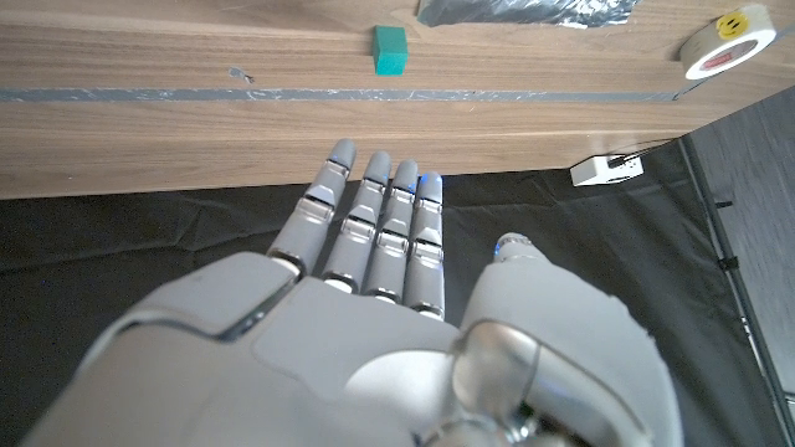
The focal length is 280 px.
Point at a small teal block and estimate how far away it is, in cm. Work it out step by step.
Pixel: (390, 45)
Edges: (373, 50), (406, 50)
Size in pixels = 406 - 373 = 33 px
Physical size ≈ 2.9 cm
Distance from the camera = focal length × physical size / size in pixels = 280 × 2.9 / 33 = 24.6 cm
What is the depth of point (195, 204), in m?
0.505
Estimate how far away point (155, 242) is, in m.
0.490
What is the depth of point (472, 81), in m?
0.327
